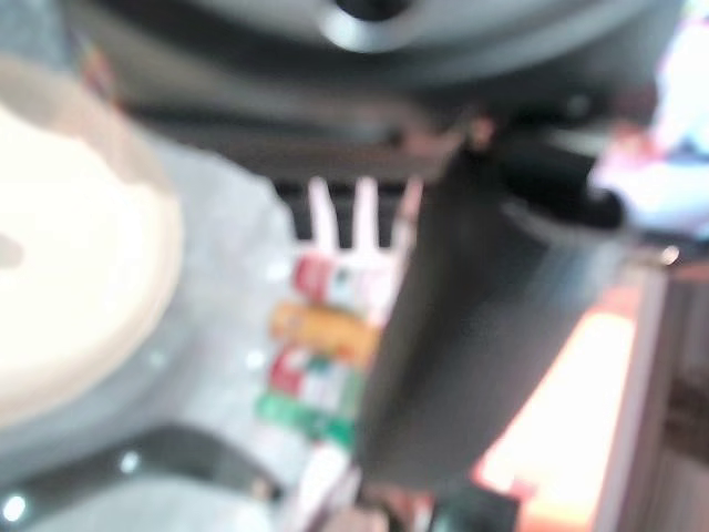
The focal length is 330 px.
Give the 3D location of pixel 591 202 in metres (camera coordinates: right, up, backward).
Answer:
(0.044, 0.015, -0.067)

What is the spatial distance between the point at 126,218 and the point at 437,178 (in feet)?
0.83

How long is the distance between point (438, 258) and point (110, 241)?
256 millimetres

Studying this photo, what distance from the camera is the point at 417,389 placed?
0.314 ft

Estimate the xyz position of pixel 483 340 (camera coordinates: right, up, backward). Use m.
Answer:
(0.025, -0.014, -0.075)

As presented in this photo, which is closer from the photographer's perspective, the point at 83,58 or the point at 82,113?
the point at 83,58

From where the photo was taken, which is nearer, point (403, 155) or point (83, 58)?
point (83, 58)

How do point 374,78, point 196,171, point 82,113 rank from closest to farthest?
point 374,78 → point 82,113 → point 196,171

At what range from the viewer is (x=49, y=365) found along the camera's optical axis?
8.52 inches

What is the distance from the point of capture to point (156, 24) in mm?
41

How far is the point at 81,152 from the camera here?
0.688ft

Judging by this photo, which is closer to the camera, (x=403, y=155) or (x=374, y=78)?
(x=374, y=78)

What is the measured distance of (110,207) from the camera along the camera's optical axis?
229mm

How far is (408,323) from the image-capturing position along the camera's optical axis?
86 millimetres

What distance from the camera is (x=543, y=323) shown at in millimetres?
69

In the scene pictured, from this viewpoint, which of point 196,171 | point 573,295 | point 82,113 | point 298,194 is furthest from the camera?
point 196,171

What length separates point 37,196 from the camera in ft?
0.63

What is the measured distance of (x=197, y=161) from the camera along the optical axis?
29.0 cm

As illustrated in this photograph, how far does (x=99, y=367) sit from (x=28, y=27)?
8.11 inches

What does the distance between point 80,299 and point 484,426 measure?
0.27m

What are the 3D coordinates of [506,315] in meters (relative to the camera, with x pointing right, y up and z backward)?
(0.028, -0.007, -0.068)

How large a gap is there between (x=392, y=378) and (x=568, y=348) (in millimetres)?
48
